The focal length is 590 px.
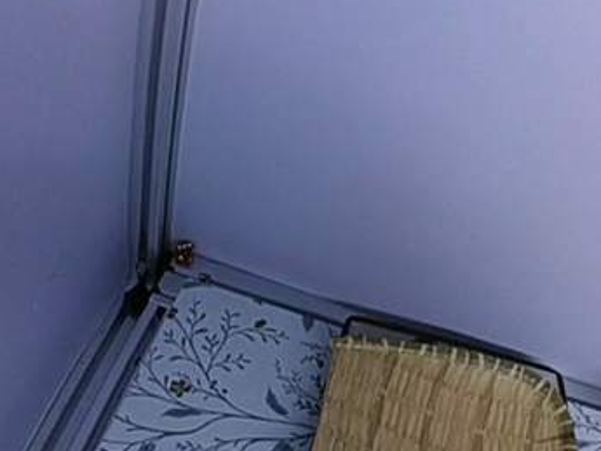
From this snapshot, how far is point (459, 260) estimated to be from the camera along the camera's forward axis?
1.592ft

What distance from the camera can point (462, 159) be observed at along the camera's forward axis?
1.405ft

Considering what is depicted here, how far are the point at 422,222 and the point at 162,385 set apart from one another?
0.792 ft

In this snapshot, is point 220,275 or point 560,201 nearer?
point 560,201

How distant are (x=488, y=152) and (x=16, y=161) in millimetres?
316

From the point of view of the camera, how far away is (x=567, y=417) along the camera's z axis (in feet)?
1.403

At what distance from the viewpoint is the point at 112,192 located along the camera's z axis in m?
0.441

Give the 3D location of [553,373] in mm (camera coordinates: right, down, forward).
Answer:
(229, 132, 493)

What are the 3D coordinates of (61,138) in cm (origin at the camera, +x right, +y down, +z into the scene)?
(-14.3, -5.4, 33.7)

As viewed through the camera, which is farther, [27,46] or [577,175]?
[577,175]

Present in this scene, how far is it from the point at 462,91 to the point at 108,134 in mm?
249

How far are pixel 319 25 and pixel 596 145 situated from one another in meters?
0.214

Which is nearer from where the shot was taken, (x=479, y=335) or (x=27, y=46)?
(x=27, y=46)

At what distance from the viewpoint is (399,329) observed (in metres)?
0.499

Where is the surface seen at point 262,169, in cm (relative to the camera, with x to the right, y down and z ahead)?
(-3.1, -4.5, 48.1)

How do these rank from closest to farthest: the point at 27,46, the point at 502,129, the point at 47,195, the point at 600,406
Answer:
the point at 27,46 < the point at 47,195 < the point at 502,129 < the point at 600,406

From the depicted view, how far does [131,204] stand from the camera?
0.485 meters

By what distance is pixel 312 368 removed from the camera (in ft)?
1.551

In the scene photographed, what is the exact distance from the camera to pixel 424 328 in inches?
21.15

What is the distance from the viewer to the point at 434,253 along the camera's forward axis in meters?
0.489

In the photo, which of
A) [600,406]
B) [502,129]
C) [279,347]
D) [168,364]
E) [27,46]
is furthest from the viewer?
[600,406]

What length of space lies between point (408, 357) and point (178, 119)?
262 millimetres

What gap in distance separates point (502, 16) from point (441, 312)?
0.275m
